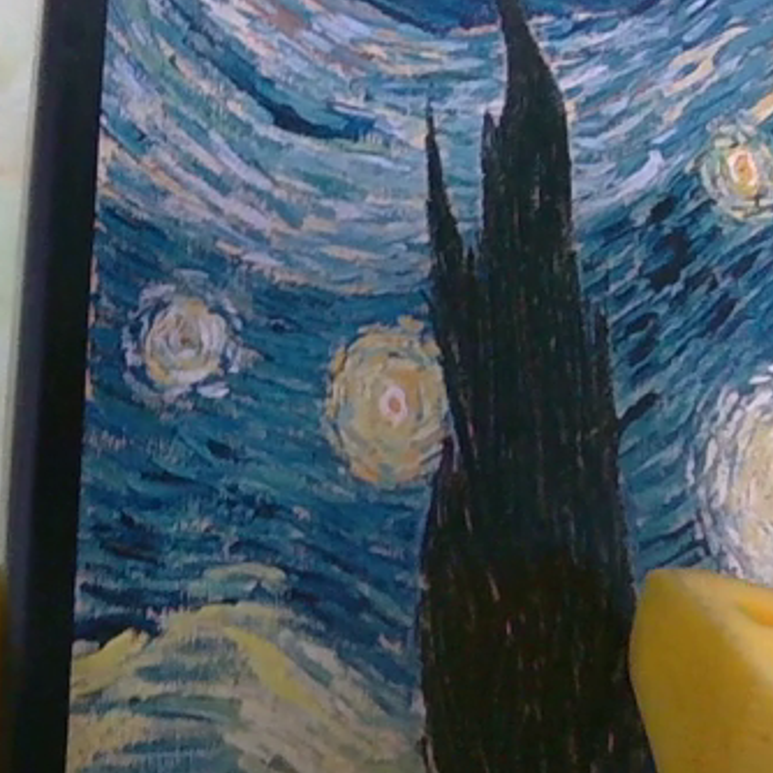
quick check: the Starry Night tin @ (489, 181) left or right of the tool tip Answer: right
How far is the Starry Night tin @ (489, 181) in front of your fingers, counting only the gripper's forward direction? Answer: approx. 2.2 cm
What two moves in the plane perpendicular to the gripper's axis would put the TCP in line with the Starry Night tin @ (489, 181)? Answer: 1.8 cm right; 3.3 cm up
